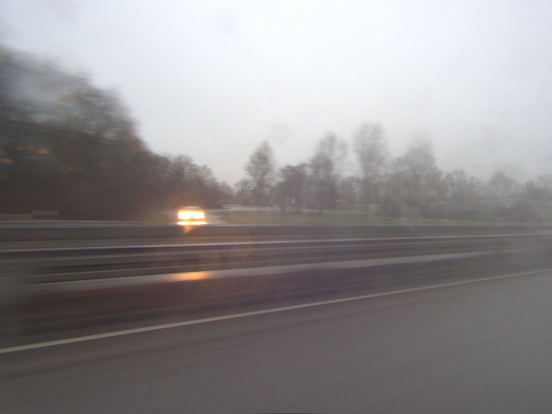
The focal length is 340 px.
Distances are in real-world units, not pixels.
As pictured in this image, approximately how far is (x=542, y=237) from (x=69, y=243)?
13.8 metres

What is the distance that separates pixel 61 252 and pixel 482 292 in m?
7.37

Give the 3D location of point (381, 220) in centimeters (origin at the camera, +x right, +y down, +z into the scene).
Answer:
(249, 31, 794)

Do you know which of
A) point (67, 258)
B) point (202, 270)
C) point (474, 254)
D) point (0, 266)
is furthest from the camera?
point (474, 254)

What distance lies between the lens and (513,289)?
629 cm

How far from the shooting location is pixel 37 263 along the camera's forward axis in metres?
4.66

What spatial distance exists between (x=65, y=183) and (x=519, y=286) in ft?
92.7

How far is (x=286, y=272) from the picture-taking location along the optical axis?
740 centimetres

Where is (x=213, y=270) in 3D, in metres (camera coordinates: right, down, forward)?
(-1.07, 1.04, 5.84)

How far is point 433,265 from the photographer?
836 centimetres

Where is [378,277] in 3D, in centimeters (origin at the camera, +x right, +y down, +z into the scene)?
(218, 143, 712)

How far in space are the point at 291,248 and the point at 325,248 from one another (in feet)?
2.64

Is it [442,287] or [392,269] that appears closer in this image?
[442,287]

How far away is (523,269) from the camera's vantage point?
8766 mm

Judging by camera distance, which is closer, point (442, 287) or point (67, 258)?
point (67, 258)

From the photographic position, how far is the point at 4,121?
22359 millimetres

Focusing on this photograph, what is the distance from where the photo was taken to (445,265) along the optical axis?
8377mm

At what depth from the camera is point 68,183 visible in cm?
2602

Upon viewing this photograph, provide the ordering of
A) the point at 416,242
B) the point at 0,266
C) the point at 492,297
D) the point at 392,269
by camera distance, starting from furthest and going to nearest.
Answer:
the point at 416,242 > the point at 392,269 > the point at 492,297 > the point at 0,266

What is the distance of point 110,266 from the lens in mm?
5055

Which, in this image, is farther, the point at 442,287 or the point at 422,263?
the point at 422,263

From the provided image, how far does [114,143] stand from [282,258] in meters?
34.2

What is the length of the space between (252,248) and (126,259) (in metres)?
2.10
